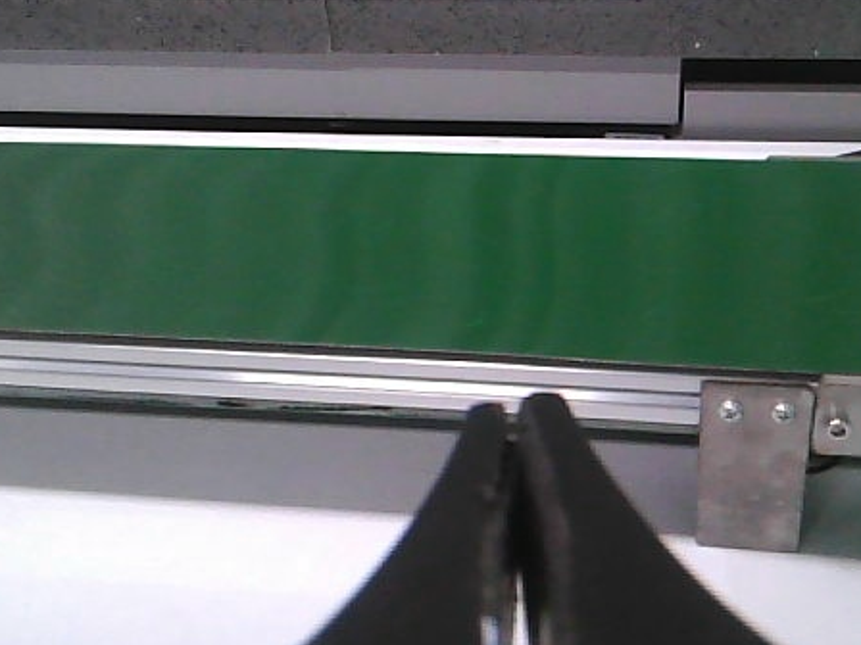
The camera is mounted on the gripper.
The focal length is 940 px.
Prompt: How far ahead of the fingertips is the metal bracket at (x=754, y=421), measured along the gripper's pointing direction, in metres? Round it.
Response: Close to 0.15 metres.

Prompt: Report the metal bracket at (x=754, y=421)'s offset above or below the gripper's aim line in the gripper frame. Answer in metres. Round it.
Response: The gripper should go 0.09 metres down.

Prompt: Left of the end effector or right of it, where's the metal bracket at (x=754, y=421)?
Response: right

